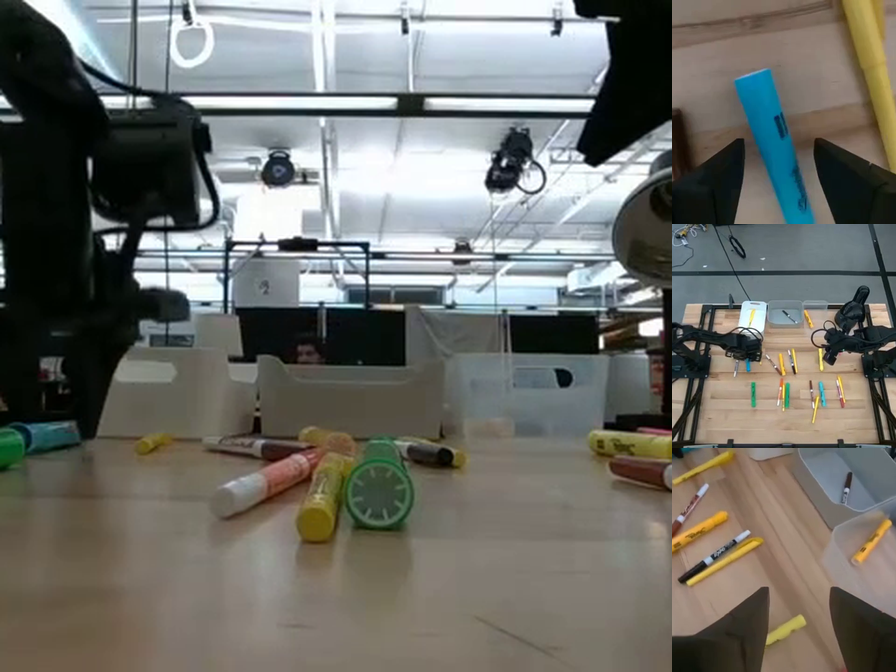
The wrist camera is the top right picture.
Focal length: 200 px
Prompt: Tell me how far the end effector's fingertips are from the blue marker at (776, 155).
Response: 1.6 cm.

